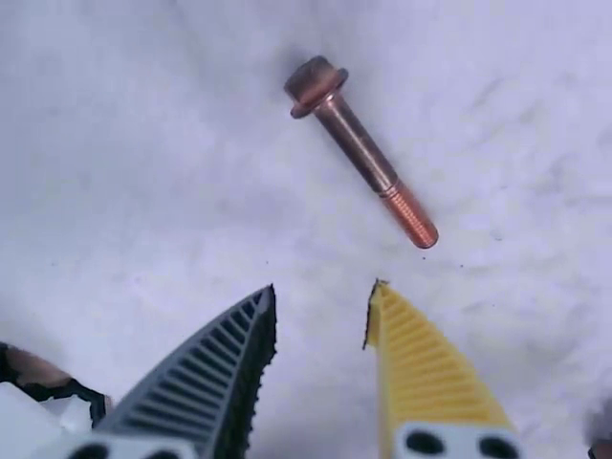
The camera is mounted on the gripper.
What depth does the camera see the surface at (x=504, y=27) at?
12.7 cm
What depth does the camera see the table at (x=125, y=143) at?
15.5 cm
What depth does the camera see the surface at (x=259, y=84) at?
14.1 cm
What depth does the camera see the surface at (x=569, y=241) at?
15.6 cm
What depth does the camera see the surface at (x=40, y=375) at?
21.5 cm
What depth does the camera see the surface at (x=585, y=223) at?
15.3 cm
